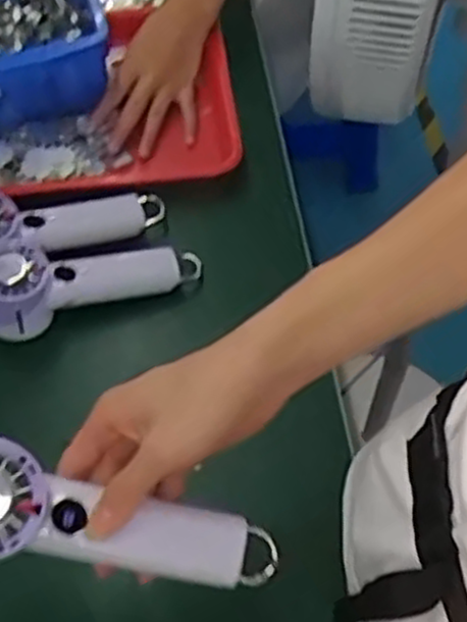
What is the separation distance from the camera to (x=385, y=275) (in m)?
0.418

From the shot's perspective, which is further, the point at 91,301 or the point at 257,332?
the point at 91,301

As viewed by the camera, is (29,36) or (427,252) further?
(29,36)

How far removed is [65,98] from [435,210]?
19.67 inches

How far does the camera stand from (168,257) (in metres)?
0.727

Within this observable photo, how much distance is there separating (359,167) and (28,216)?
1228mm

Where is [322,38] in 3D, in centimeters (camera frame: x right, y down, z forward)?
(6.2, -18.7, 57.8)

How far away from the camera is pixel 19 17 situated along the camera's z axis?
2.740 feet

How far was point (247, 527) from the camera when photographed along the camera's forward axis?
1.438ft

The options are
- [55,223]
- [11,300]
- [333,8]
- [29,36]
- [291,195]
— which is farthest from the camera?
[291,195]

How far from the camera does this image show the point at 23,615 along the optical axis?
678mm

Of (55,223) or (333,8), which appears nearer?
(333,8)

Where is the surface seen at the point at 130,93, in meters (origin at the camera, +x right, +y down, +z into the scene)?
(-0.105, -0.216, 0.827)

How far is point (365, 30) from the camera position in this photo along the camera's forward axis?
1.859 feet

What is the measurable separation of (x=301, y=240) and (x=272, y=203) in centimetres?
7.9

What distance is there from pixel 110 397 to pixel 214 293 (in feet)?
1.521

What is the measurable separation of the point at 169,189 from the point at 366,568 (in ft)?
1.560

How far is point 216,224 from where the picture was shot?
2.773ft

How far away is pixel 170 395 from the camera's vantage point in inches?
16.28

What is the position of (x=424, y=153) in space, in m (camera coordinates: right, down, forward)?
(0.436, -0.353, 1.863)

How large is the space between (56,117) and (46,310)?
0.236 m

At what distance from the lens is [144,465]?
40.8 centimetres

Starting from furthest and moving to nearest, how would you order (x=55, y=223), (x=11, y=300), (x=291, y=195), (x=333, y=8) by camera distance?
1. (x=291, y=195)
2. (x=55, y=223)
3. (x=11, y=300)
4. (x=333, y=8)
